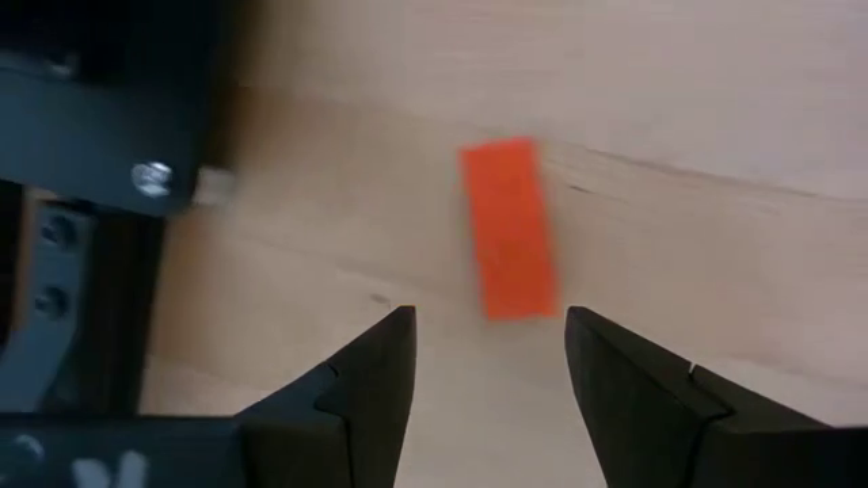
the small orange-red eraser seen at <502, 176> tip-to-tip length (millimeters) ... 51
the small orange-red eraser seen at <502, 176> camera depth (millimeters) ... 127
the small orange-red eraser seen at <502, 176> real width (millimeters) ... 22
